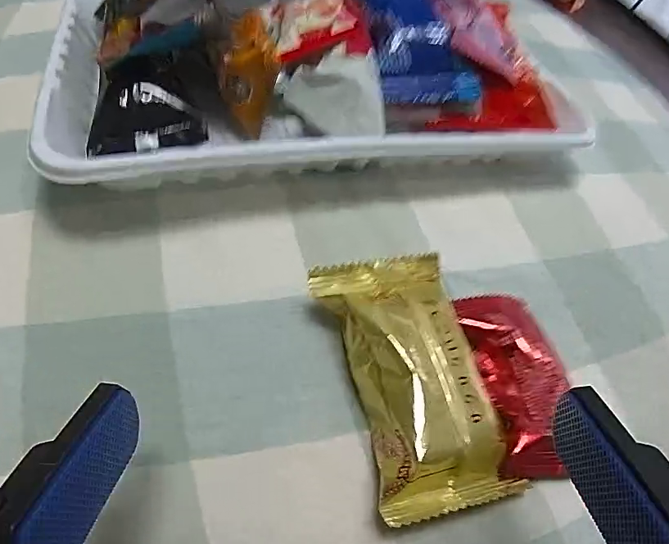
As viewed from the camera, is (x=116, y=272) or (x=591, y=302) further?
(x=591, y=302)

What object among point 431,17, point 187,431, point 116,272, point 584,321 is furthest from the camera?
point 431,17

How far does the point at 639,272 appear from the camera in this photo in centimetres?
22.7

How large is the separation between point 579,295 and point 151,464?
0.186 meters

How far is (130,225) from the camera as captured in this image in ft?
0.618

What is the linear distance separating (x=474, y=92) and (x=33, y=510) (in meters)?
0.245

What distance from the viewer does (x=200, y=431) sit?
14.8 centimetres

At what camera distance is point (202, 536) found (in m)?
0.128

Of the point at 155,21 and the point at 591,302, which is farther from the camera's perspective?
the point at 591,302

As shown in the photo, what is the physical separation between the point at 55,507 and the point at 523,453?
13.2cm

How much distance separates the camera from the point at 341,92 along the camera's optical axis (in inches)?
8.04

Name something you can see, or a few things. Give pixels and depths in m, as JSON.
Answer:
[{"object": "white tray", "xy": [311, 156], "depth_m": 0.189}, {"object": "gold snack packet", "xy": [422, 390], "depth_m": 0.146}, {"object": "red packet", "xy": [512, 378], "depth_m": 0.162}]

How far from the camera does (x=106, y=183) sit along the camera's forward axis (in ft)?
0.635

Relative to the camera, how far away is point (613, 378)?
0.185 metres

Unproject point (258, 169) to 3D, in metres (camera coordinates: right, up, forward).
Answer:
(-0.030, 0.040, 0.192)

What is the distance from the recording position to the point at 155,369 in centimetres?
15.6

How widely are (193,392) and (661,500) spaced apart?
0.133 metres

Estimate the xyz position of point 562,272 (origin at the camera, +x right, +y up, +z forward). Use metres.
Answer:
(0.104, -0.001, 0.216)
